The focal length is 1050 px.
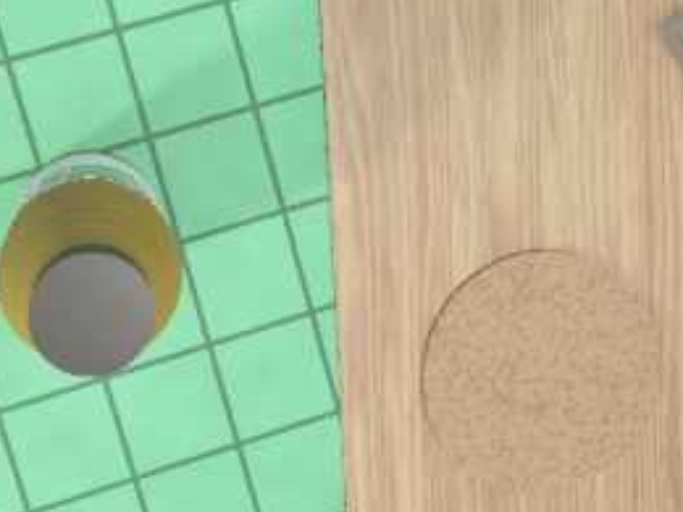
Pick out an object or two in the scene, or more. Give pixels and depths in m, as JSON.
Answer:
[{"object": "bottle", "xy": [90, 279], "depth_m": 0.244}]

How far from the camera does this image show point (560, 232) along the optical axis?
0.42 meters

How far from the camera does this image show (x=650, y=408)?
0.44 metres

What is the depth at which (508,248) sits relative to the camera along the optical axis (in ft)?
1.38

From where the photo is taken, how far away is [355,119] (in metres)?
0.40

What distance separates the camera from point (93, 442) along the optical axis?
15.66 inches
